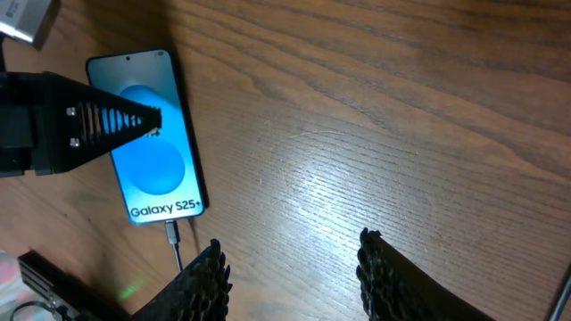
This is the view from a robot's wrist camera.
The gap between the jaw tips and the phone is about 8.9 inches.
